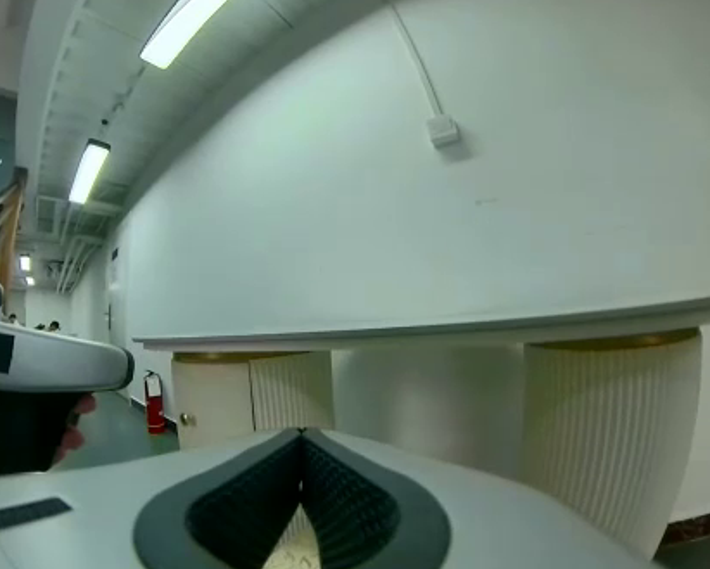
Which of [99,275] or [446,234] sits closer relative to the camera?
[446,234]

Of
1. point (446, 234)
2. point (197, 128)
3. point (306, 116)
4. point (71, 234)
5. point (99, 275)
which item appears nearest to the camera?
point (446, 234)

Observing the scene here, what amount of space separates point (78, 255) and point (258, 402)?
5607 millimetres

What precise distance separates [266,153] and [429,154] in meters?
0.793

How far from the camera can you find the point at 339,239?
0.936 meters

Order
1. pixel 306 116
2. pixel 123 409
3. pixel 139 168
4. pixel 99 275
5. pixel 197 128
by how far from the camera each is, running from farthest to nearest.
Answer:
1. pixel 99 275
2. pixel 139 168
3. pixel 123 409
4. pixel 197 128
5. pixel 306 116

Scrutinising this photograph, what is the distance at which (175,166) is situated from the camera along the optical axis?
68.02 inches

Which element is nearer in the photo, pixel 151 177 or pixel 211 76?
pixel 211 76

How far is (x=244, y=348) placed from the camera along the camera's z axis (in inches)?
13.86

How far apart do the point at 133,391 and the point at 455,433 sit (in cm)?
281.5

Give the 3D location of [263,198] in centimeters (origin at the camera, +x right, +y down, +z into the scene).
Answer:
(-42.1, -41.5, 115.0)

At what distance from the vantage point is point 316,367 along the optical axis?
0.526 metres

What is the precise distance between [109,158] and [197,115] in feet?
4.231

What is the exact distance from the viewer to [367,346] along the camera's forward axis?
0.315 metres

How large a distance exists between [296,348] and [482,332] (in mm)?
227

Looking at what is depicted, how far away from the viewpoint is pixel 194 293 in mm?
1379

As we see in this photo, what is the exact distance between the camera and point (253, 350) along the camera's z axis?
351mm

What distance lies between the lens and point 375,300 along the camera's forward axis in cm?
85.1

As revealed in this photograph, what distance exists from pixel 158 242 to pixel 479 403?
2306mm

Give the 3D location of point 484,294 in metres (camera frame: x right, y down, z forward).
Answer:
(0.358, 0.025, 0.703)

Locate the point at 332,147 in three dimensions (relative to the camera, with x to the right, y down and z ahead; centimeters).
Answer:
(-7.6, -55.0, 99.0)

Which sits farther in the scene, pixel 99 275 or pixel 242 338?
pixel 99 275

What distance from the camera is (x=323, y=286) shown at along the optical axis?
949mm
